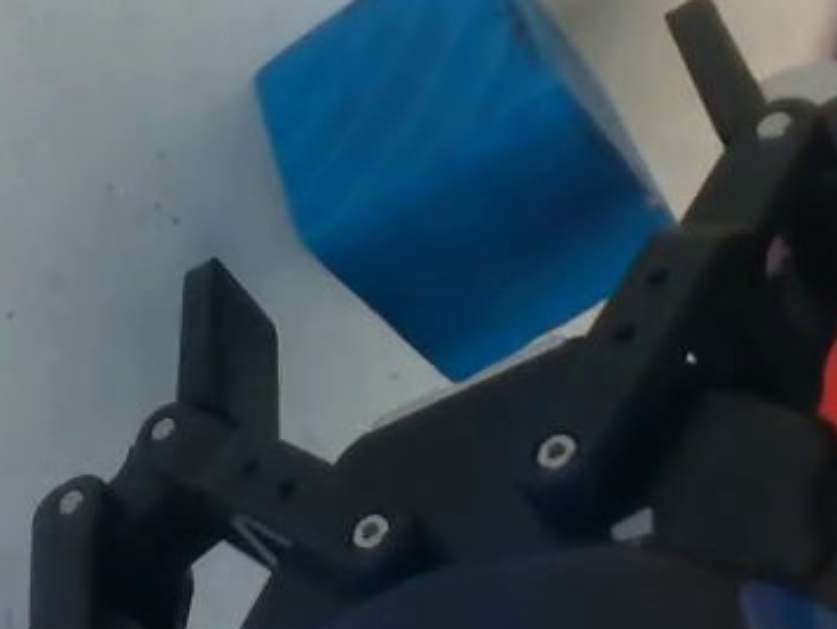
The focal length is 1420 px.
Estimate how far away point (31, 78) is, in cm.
25.7
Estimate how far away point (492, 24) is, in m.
0.23
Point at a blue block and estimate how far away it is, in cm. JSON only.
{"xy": [464, 176], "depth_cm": 22.0}
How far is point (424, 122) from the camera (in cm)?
22.5
